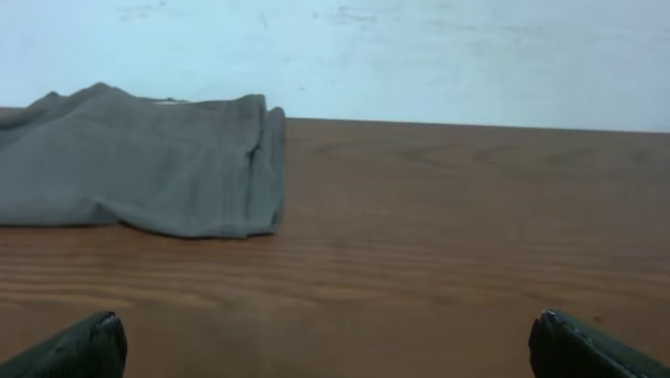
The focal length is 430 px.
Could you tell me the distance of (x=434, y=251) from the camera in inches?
15.10

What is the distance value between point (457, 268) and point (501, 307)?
0.05 meters

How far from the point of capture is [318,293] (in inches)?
12.91

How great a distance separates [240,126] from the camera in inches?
19.04

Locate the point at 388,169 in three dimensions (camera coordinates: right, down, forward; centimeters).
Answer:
(6.2, -2.3, 50.3)

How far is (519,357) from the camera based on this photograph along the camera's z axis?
0.29 meters

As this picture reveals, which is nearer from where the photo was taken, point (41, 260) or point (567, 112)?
point (41, 260)

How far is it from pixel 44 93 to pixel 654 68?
841mm

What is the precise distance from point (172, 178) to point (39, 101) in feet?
0.80

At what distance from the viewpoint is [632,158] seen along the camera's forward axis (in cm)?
58.7

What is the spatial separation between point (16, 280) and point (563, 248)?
456 millimetres

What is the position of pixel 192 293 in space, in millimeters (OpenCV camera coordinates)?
(-105, 77, 317)

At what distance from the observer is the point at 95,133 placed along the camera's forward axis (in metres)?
0.42

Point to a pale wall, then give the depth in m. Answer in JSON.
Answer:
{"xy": [433, 21], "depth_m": 0.549}

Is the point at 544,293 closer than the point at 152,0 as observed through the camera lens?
Yes

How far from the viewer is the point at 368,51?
560 millimetres

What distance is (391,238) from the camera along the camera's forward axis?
39.5 cm

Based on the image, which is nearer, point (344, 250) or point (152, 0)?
point (344, 250)
